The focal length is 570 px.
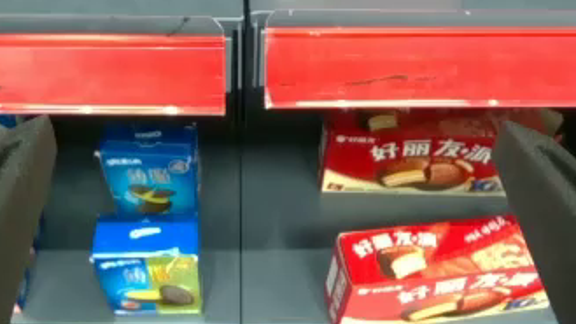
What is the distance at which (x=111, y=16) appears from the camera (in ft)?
0.878

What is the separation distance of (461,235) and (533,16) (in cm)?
30.0

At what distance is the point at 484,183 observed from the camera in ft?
2.227

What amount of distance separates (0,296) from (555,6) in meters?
0.277

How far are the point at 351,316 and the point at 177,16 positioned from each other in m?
0.373

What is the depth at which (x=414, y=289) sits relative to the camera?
1.728ft

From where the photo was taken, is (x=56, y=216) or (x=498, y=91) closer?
(x=498, y=91)

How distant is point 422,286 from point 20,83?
0.389 metres

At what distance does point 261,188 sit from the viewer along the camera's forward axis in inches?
27.08

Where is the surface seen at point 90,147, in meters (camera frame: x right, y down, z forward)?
(-0.250, -0.018, 0.702)

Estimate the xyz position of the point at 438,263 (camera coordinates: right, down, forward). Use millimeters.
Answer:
(133, 91, 527)

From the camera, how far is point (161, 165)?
565mm

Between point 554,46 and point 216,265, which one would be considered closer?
point 554,46

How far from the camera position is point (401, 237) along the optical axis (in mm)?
537

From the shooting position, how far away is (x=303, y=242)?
0.650 m

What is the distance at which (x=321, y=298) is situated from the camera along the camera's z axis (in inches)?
24.09

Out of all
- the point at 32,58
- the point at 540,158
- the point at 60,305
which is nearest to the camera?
the point at 540,158

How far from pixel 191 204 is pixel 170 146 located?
7.7 cm

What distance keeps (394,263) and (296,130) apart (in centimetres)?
26.7

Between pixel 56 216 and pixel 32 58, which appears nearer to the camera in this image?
pixel 32 58

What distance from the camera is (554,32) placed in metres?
0.278

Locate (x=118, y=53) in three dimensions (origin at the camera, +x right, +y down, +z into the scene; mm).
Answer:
(-81, -52, 266)

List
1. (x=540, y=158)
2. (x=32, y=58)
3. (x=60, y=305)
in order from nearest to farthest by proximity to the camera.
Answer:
(x=540, y=158)
(x=32, y=58)
(x=60, y=305)
